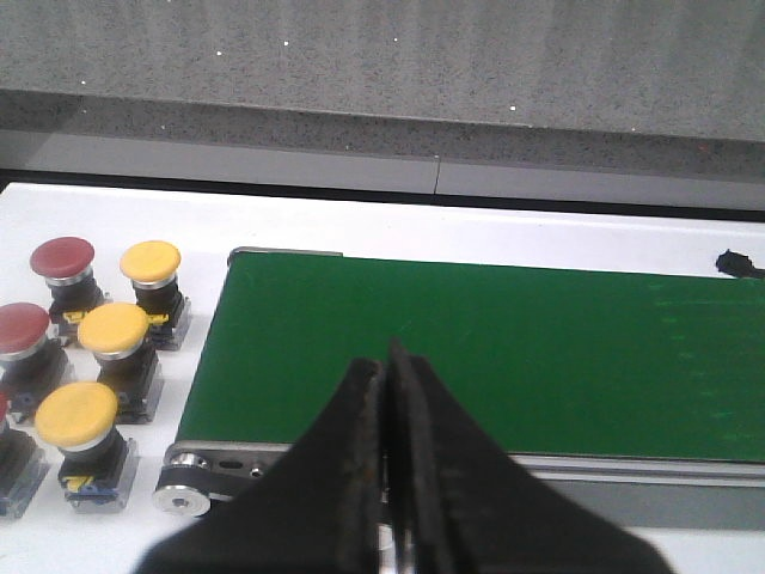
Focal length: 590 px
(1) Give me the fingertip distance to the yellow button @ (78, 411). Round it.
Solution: 25cm from the fingertips.
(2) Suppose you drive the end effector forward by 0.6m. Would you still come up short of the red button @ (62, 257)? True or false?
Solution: false
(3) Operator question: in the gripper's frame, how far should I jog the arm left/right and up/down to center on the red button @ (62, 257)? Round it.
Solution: The gripper should go 21cm to the left and 6cm down.
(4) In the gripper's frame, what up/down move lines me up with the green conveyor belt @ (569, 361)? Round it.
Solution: It's 11cm down.
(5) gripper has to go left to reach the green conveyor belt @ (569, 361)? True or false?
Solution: false
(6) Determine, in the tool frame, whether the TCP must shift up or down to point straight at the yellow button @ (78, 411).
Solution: You'd move down.
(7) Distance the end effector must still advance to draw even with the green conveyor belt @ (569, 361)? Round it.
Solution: About 22cm, forward only.
